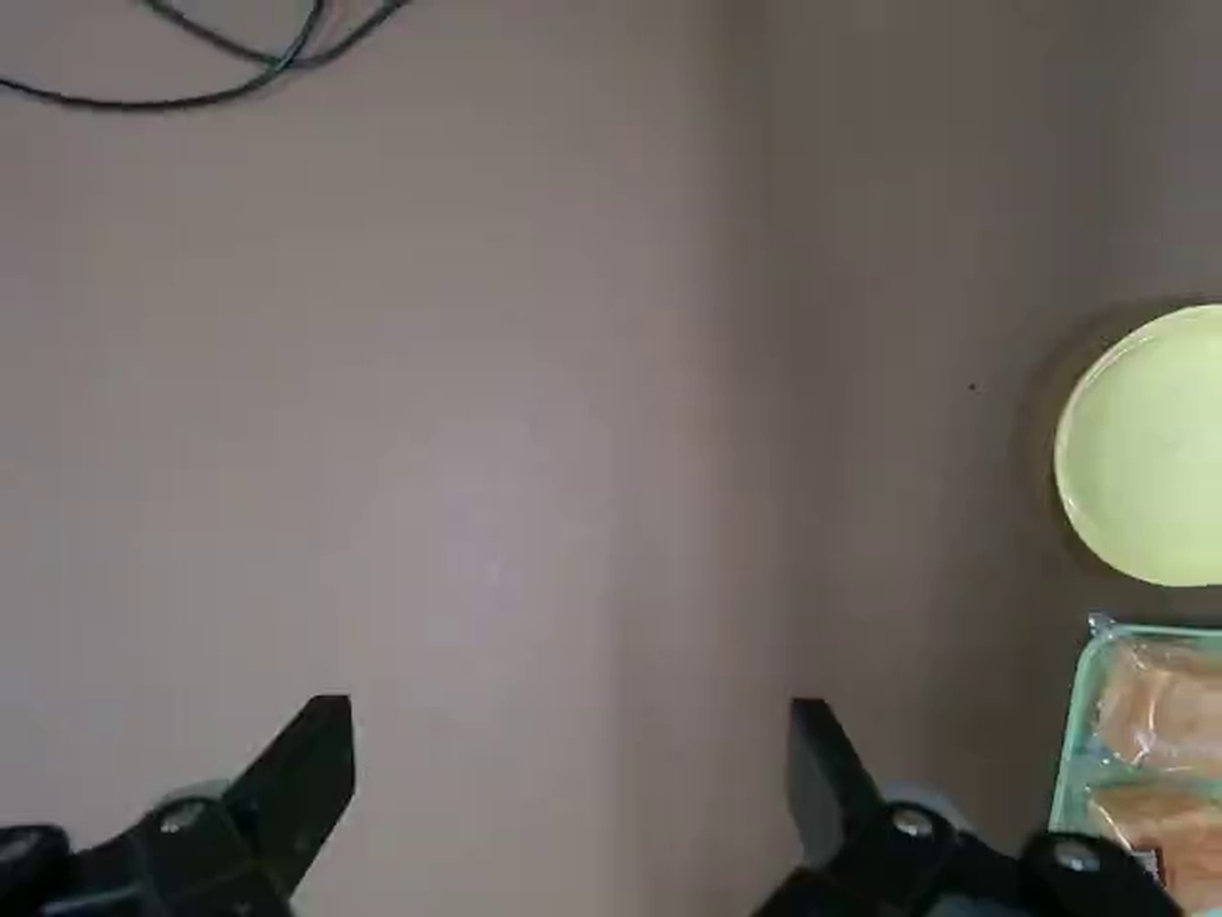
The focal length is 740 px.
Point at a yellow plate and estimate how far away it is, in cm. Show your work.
Position in the image: (1138, 430)
Opposite edges: (1137, 329), (1137, 577)
Apparent size = 577 - 329 = 248 px
Actual size ≈ 16.7 cm
Distance from the camera = focal length · actual size / apparent size = 740 · 16.7 / 248 = 49.8 cm
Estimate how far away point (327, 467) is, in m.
0.523
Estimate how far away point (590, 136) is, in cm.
47.7
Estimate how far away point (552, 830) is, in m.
0.564
